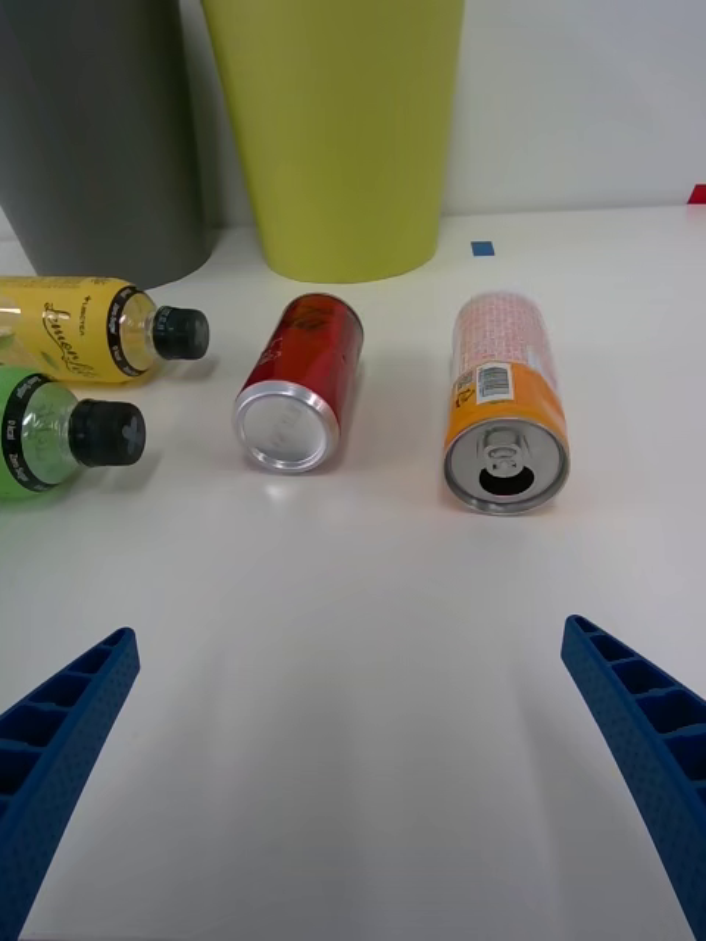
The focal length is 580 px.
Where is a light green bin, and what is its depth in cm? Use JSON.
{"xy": [343, 125], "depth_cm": 39.6}
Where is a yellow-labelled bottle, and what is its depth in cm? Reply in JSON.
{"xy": [81, 327], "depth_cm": 32.8}
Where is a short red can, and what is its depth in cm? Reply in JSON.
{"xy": [305, 380], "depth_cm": 26.3}
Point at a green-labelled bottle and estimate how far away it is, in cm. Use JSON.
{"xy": [44, 434], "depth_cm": 25.7}
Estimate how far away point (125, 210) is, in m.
0.46
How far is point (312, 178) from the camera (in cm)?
42.3
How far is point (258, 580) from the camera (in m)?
0.24
